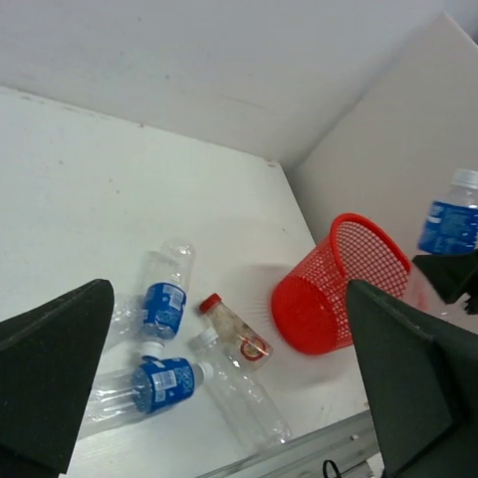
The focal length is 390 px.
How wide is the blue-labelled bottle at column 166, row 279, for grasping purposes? 6.2 centimetres.
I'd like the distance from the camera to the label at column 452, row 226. 48.6 centimetres.
